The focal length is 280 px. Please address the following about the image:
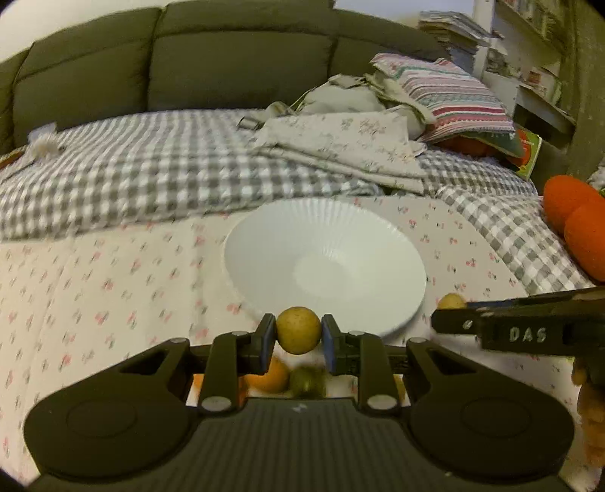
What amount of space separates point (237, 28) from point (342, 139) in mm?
562

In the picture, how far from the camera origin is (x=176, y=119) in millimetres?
625

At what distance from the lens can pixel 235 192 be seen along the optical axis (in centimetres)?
39.1

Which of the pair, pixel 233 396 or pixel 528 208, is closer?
pixel 233 396

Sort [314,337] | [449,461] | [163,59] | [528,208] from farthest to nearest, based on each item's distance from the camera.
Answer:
[163,59] → [528,208] → [314,337] → [449,461]

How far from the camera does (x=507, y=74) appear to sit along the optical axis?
105.0cm

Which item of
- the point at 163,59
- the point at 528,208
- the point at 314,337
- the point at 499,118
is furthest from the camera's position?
the point at 163,59

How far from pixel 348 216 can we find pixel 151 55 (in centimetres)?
85.0

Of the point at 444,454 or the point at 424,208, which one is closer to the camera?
the point at 444,454

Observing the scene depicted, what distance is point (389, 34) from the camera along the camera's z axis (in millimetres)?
768

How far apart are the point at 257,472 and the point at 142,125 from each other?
0.766 meters

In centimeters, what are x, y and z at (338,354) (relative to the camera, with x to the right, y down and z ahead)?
(1.5, 3.9, 10.4)

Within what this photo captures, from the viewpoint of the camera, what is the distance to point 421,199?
44.1 centimetres

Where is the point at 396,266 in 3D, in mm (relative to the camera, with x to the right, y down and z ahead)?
(111, 14, 307)

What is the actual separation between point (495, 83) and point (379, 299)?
1510 millimetres

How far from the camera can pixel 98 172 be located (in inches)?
13.80

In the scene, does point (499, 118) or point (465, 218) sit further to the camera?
point (499, 118)

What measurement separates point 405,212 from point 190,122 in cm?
55.0

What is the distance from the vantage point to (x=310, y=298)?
0.942 ft

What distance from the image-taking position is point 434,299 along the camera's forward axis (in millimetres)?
302

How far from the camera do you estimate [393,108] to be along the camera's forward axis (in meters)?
0.551

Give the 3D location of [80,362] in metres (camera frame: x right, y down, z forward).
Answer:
(-0.212, 0.105, 0.197)

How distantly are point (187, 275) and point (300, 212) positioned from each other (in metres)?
0.161
